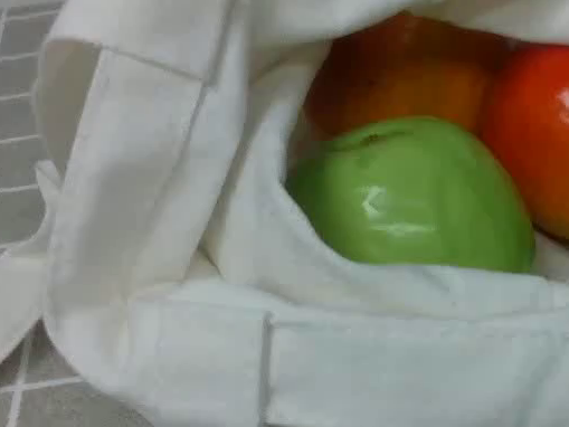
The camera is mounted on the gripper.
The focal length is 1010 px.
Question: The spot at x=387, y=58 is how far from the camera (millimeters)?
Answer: Its depth is about 304 mm.

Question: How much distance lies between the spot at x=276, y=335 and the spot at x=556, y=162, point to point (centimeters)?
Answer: They're about 11.4 cm apart.

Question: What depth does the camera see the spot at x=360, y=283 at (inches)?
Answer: About 8.9 in from the camera.

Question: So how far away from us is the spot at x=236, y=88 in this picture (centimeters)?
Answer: That's 25.1 cm.

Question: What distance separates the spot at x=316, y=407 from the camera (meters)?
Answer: Its depth is about 0.208 m.

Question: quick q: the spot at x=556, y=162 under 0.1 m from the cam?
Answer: No.

